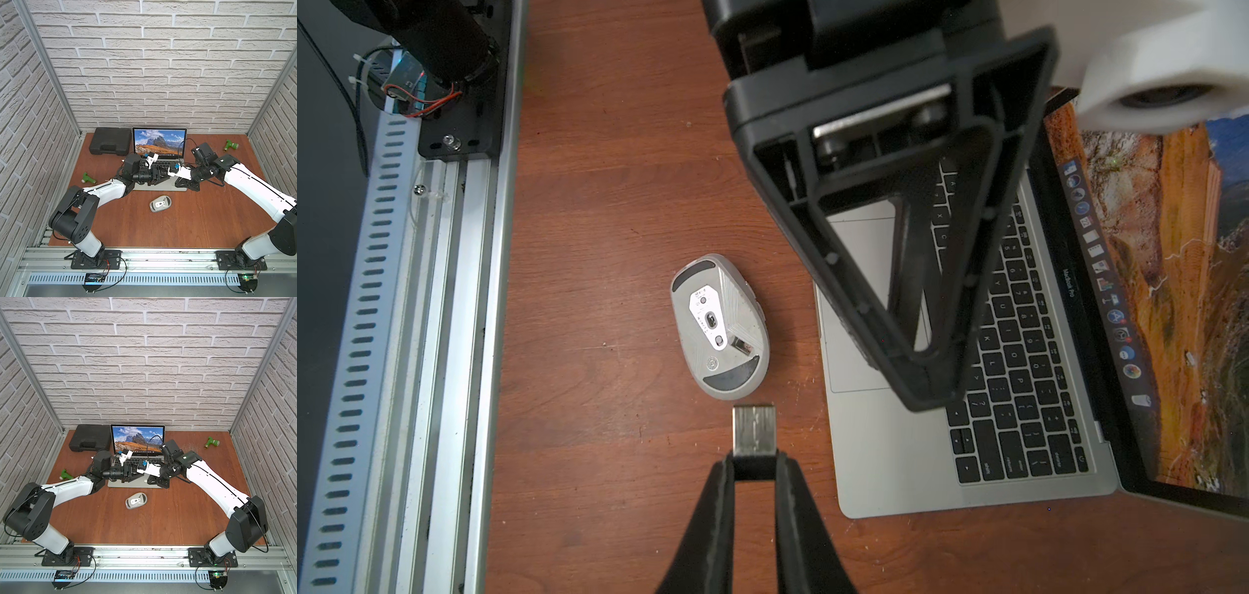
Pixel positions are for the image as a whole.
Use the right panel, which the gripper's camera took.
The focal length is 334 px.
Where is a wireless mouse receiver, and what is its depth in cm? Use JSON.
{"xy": [755, 437], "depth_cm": 9.6}
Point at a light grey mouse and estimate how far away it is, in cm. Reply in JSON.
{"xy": [720, 327], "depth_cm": 24.6}
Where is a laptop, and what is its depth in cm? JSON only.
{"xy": [879, 462], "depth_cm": 25.9}
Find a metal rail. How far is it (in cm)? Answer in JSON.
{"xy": [425, 308], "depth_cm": 28.8}
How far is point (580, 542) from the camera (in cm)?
25.7
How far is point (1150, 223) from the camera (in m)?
0.232
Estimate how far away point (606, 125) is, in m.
0.322
